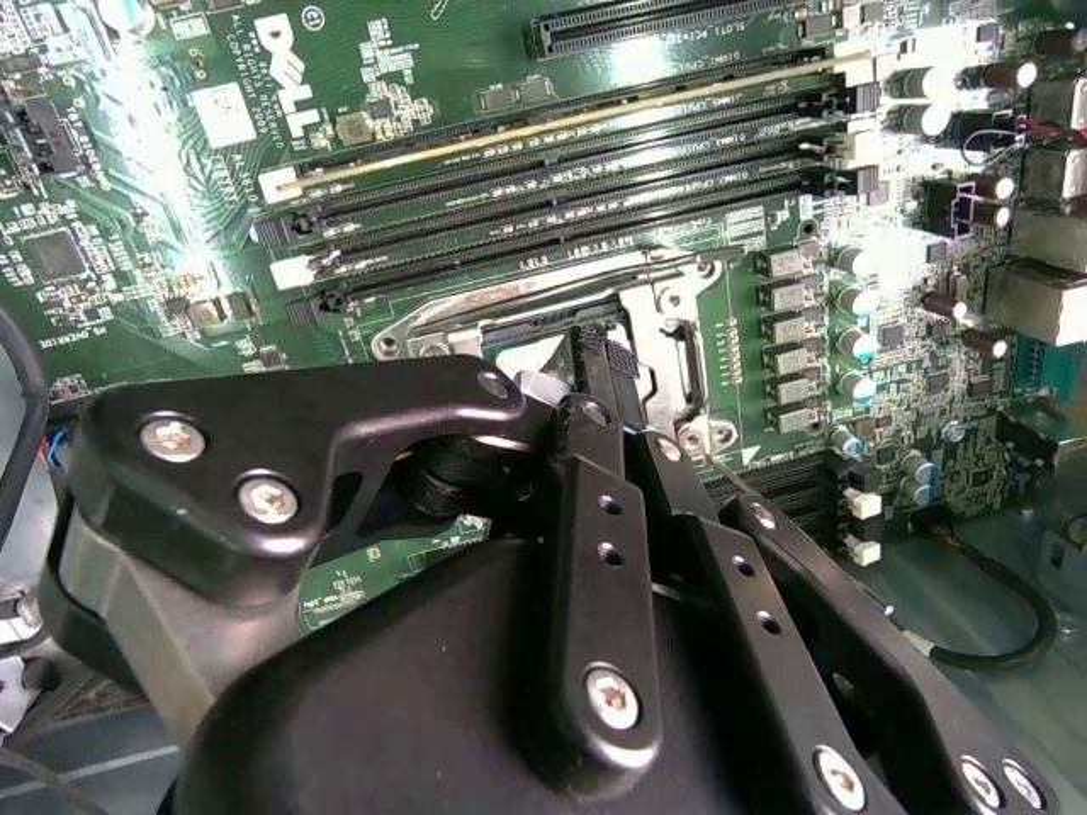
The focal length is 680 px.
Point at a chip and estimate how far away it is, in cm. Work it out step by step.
Pixel: (55, 258)
Opposite edges: (48, 235), (60, 279)
Apparent size = √((60 − 48)² + (279 − 235)²) = 46 px
True size ≈ 1.1 cm
Depth = focal length × true size / apparent size = 680 × 1.1 / 46 = 16.3 cm
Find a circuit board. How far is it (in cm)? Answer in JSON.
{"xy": [247, 187], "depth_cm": 17.0}
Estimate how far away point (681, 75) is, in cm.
17.3
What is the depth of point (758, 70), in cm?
17.4
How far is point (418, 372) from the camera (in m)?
0.112
